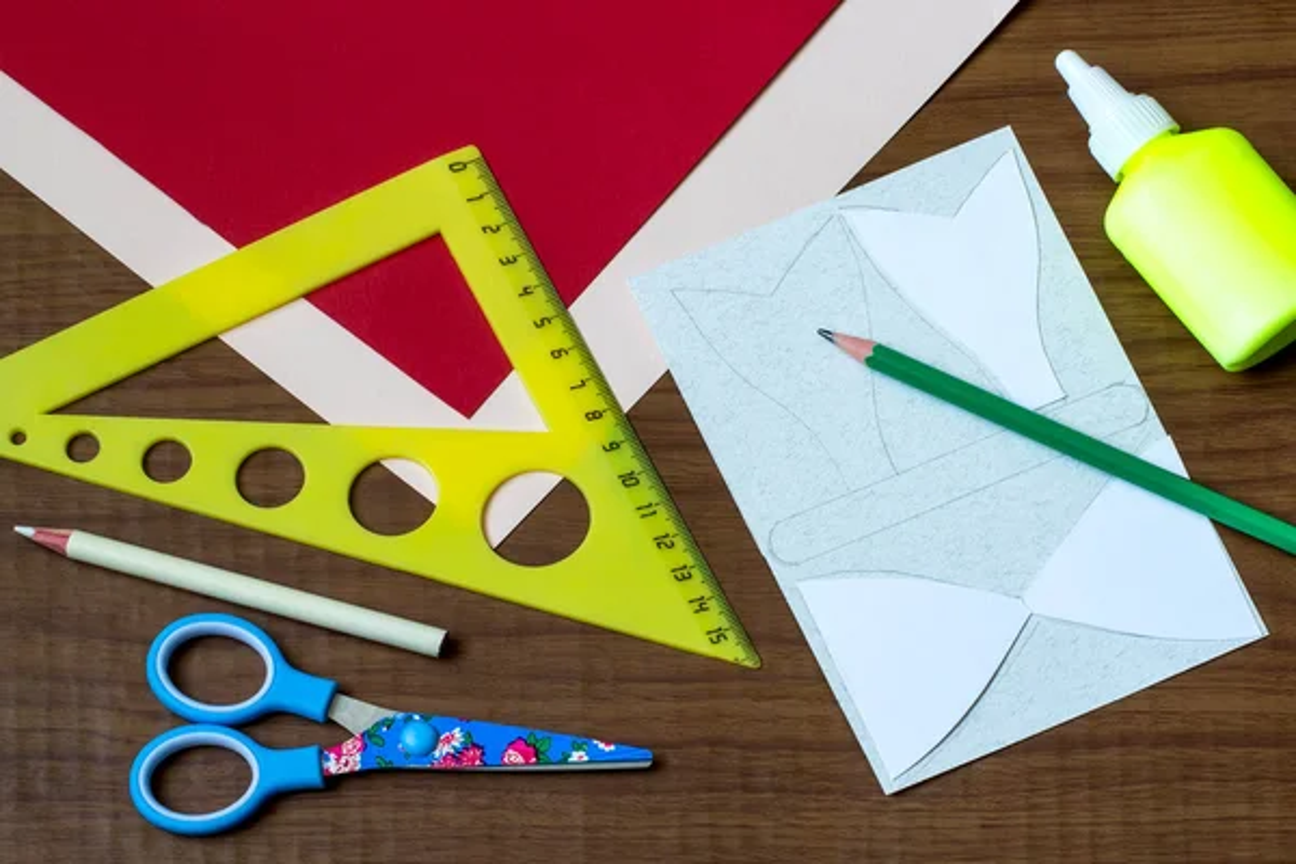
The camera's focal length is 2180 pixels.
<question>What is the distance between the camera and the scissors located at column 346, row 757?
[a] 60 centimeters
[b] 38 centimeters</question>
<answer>[a]</answer>
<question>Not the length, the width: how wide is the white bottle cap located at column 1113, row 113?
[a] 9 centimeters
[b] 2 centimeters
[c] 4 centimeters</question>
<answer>[b]</answer>
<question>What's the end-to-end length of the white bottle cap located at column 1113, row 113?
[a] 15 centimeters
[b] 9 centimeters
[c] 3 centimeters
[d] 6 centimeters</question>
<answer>[c]</answer>
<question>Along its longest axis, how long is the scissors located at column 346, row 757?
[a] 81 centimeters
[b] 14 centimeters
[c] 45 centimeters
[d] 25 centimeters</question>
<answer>[b]</answer>
